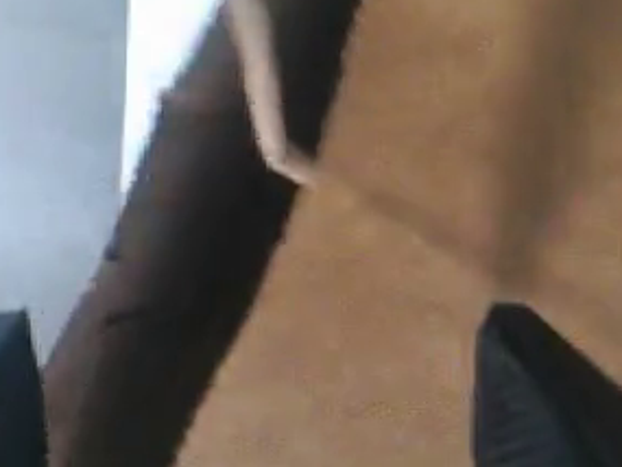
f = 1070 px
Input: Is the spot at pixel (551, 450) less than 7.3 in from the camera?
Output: Yes
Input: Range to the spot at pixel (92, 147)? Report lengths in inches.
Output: 24.4 in.
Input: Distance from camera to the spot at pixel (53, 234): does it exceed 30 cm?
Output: Yes
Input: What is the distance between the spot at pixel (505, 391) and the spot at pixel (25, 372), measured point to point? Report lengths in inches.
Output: Looks like 1.8 in.
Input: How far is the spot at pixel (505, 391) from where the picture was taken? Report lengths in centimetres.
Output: It's roughly 10.8 cm from the lens.
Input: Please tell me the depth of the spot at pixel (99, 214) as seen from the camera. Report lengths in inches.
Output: Somewhere near 24.6 in.
